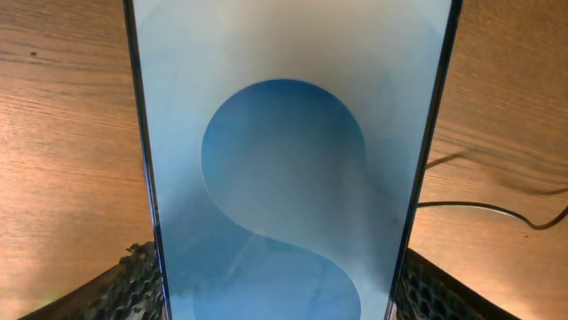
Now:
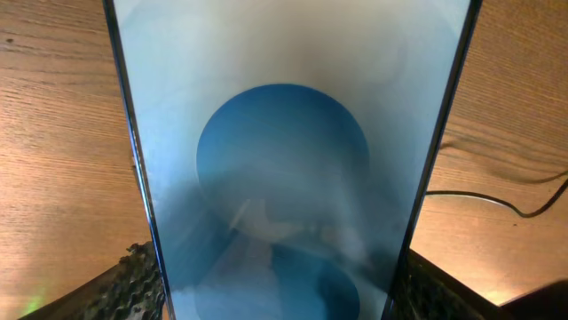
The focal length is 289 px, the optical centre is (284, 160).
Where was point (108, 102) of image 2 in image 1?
[123, 112]
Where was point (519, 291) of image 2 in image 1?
[530, 304]
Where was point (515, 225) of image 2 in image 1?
[526, 236]
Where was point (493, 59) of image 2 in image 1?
[502, 70]
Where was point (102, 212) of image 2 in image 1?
[114, 219]
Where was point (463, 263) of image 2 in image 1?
[473, 275]
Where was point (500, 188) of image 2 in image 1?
[511, 199]
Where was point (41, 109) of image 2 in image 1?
[59, 119]
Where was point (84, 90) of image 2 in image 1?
[101, 100]
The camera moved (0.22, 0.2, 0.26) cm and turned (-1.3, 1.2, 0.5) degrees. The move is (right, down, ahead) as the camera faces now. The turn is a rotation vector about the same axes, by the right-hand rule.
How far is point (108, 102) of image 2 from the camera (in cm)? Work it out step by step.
Match in image 1: (123, 112)
Lens distortion: small
Corrected for the turn = (123, 112) rotated by (1.3, -1.2, -0.5) degrees = (114, 106)
Shift in x = 114 - 108 = 6 px, too small to triangulate
Depth by eye ≈ 18.3 cm
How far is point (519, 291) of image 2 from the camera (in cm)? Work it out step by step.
Match in image 1: (530, 304)
Lens distortion: small
Corrected for the turn = (530, 304) rotated by (1.3, -1.2, -0.5) degrees = (518, 291)
Shift in x = 518 - 519 = -1 px, too small to triangulate
Depth by eye ≈ 47.1 cm
